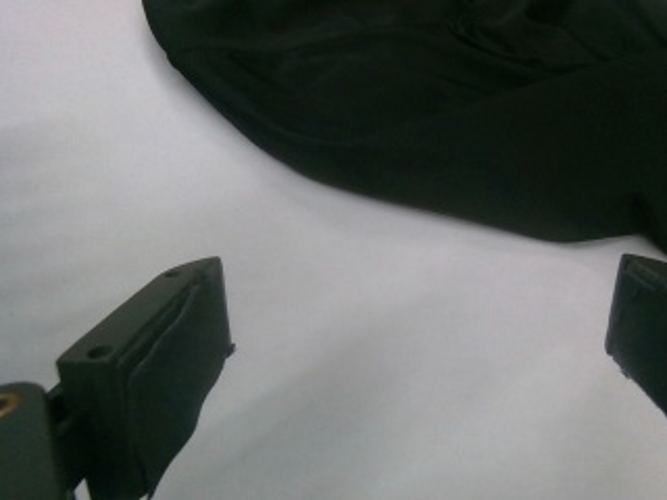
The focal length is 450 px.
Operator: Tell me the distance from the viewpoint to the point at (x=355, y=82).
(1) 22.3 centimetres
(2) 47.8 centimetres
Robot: 1
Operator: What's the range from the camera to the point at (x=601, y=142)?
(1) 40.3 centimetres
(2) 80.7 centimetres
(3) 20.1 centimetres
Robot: 3
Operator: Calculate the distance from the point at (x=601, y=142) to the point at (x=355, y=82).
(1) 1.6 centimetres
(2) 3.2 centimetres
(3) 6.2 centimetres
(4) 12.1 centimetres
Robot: 4
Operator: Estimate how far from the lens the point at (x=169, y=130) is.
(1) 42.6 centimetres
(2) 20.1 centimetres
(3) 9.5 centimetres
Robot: 2
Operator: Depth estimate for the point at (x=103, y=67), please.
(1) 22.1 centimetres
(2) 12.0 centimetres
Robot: 1
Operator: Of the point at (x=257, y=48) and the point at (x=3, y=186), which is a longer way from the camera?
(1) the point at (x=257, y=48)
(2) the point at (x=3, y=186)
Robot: 1
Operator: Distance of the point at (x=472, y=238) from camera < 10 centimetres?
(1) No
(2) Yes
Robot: 1
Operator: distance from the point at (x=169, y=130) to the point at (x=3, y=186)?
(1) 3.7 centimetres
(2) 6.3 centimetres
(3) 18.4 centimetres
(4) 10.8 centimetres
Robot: 2
